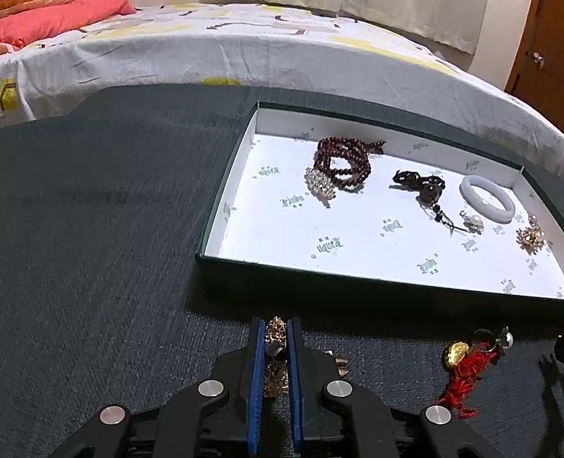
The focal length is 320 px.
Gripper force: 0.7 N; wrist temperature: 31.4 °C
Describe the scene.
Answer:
A gripper with blue-edged fingers is over a dark, textured surface, closing around a small gold-coloured ornament. Beyond it, a shallow box with a white interior holds beads, a pale ring-shaped bangle and other small ornaments, while a red tasselled item lies outside it. A bed with a patterned sheet and a wooden door are in the background.
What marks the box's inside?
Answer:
Small green printed logos
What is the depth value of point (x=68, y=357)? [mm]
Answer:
It's roughly 123 mm from the lens.
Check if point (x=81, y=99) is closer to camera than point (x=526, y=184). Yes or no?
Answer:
no
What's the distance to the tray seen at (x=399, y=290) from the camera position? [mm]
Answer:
Roughly 144 mm.
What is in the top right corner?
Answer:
It is a brown wooden door with a metal knob.
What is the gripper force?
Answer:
The gripper force is 0.7 N.
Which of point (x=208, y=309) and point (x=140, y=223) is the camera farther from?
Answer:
Point (x=140, y=223), it's more distant.
